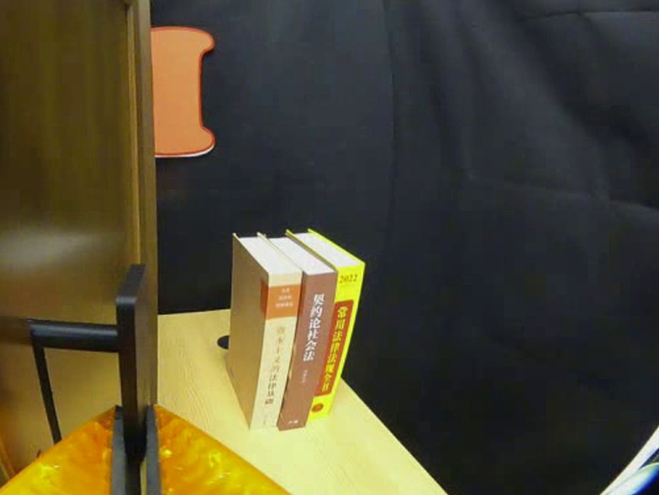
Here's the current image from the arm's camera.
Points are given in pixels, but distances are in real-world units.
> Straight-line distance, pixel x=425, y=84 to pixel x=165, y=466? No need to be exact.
94 cm
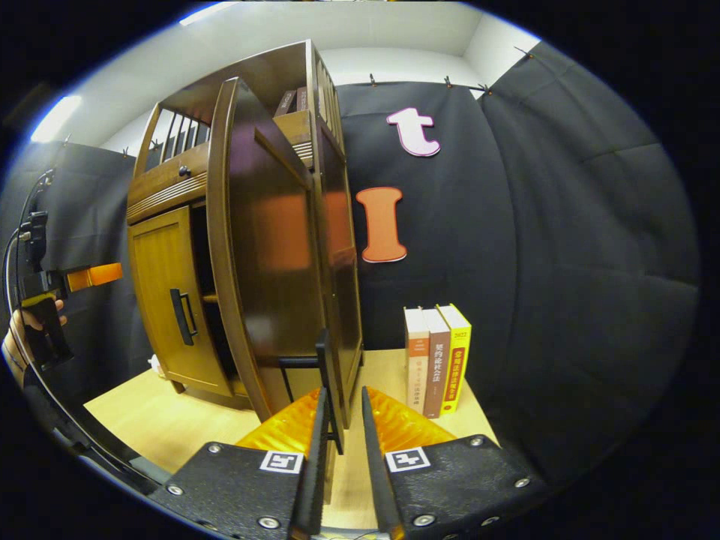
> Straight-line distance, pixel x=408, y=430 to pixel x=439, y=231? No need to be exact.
70 cm
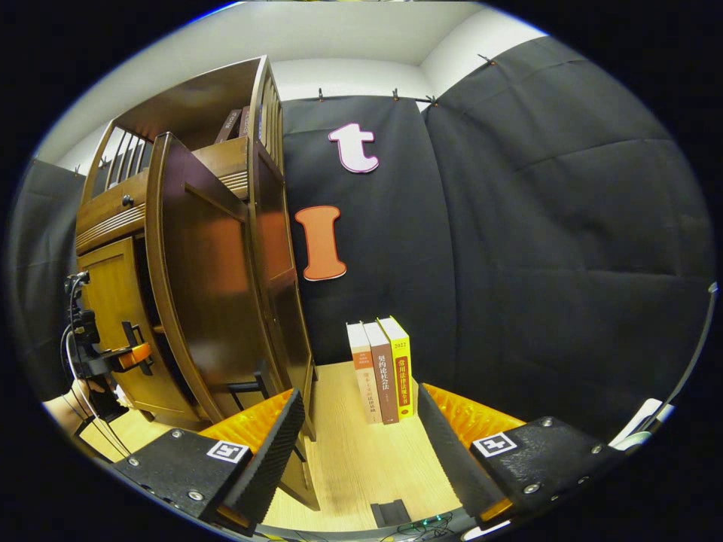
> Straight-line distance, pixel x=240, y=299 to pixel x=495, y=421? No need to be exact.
22 cm
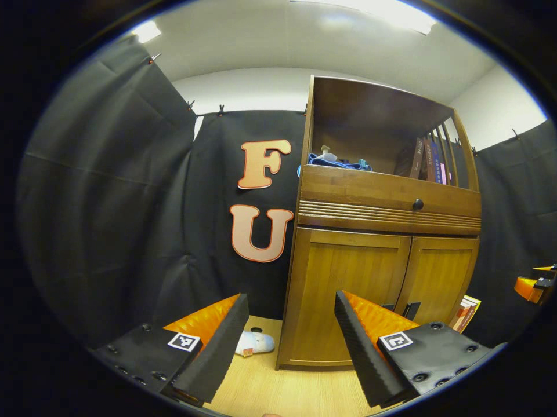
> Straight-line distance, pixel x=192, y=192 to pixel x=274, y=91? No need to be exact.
100 cm
